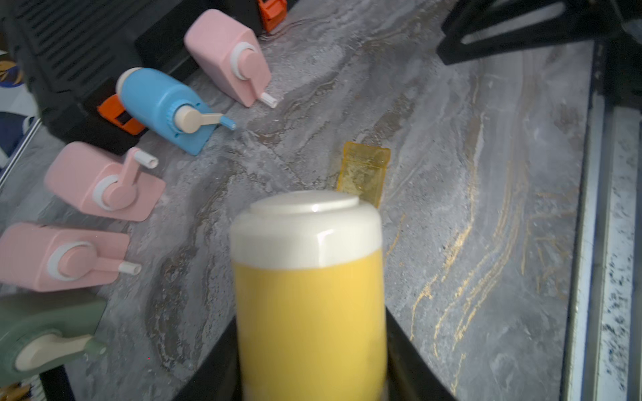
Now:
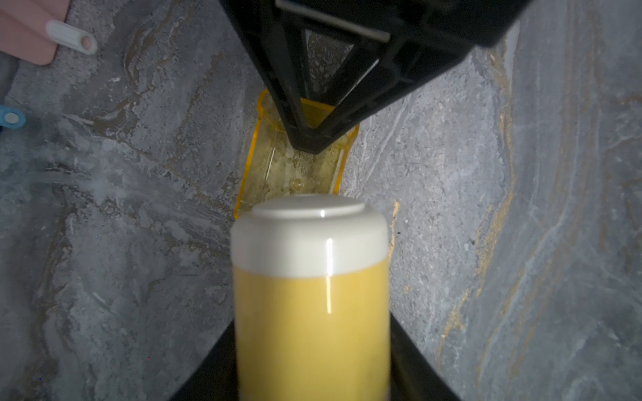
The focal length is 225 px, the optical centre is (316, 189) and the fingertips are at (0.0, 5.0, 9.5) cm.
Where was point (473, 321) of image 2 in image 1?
[437, 295]
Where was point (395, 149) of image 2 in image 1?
[408, 186]
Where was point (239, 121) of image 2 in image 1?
[331, 153]
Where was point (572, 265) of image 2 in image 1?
[503, 277]
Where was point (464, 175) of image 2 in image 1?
[444, 209]
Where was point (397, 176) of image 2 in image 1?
[406, 200]
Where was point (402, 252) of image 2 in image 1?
[402, 242]
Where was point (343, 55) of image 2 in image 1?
[389, 136]
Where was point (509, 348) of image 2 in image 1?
[458, 318]
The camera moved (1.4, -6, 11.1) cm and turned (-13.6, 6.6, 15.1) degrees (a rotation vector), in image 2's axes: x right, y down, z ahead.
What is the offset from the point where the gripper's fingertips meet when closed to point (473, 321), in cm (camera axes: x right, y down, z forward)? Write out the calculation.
In image 1: (437, 295)
Lens distortion: small
With the camera's turn undone = (437, 295) rotated by (13.6, -6.6, -15.1) degrees = (413, 205)
Shift in y = 205 - 321 = -116 px
Pixels from centre = 205 - 189 = 16 px
Depth = (focal length · move down - pixels from centre · move ahead) / shift = (225 · (-6) - 16 · 11.1) / (-116) = (-1350 - 177.6) / (-116) = -1527.6 / (-116) = 13.2 cm
Right of the camera ≈ 9.2 cm
Down from the camera ≈ 7.3 cm
Offset = (right, down, depth) - fingertips = (9.2, 7.3, 13.2) - (0.0, 5.0, 9.5) = (9.2, 2.3, 3.7) cm
Between the fingers? no
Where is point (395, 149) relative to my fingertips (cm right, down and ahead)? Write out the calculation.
In image 1: (408, 186)
Lens distortion: small
With the camera's turn undone = (408, 186) rotated by (13.6, -6.6, -15.1) degrees = (371, 112)
Shift in y = 112 - 149 = -37 px
Pixels from centre = 112 - 189 = -77 px
Depth = (focal length · move down - pixels from centre · move ahead) / shift = (225 · (-6) - (-77) · 11.1) / (-37) = (-1350 - (-854.7)) / (-37) = -495.3 / (-37) = 13.4 cm
Right of the camera ≈ 4.7 cm
Down from the camera ≈ -2.2 cm
Offset = (right, down, depth) - fingertips = (4.7, -2.2, 13.4) - (0.0, 5.0, 9.5) = (4.7, -7.2, 3.9) cm
Between the fingers? no
